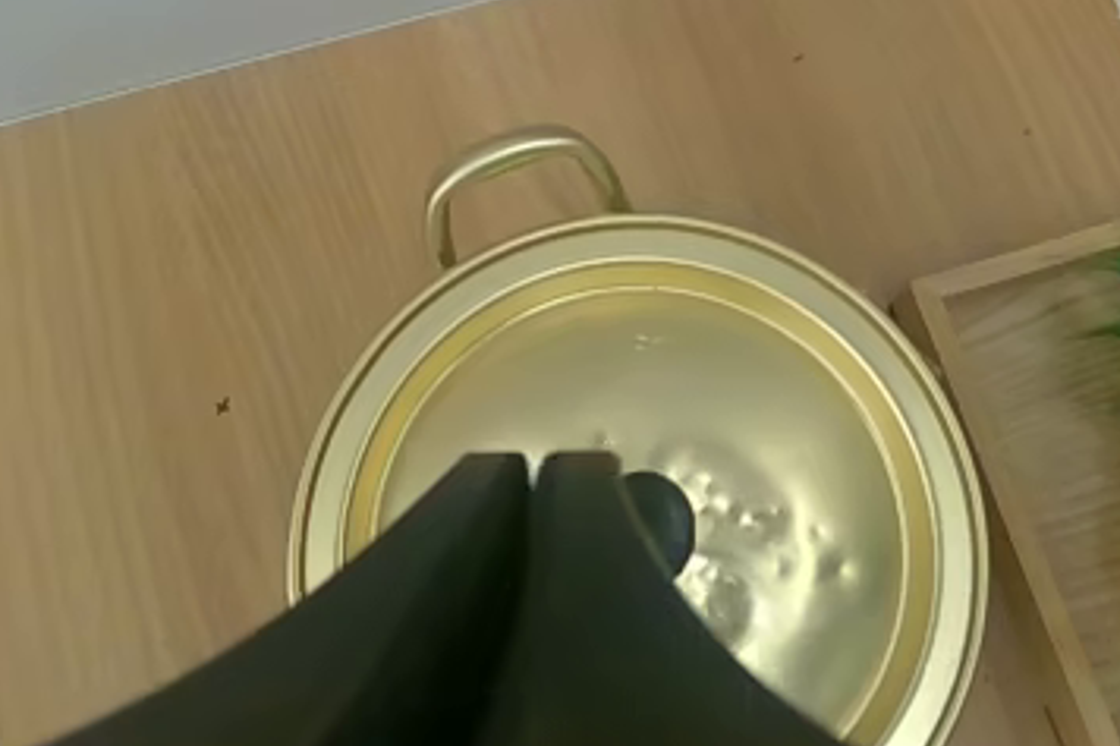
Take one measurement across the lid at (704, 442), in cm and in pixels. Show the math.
Actual size ≈ 16.1 cm
Edges: (373, 346), (983, 523)
Apparent size = √((983 - 373)² + (523 - 346)²) = 635 px
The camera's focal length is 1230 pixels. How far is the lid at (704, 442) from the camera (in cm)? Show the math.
Distance from the camera = focal length × actual size / apparent size = 1230 × 16.1 / 635 = 31.2 cm
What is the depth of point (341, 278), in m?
0.400
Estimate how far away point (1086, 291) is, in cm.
40.1
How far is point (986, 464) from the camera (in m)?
0.365
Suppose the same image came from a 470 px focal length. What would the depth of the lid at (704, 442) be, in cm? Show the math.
Distance from the camera = focal length × actual size / apparent size = 470 × 16.1 / 635 = 11.9 cm
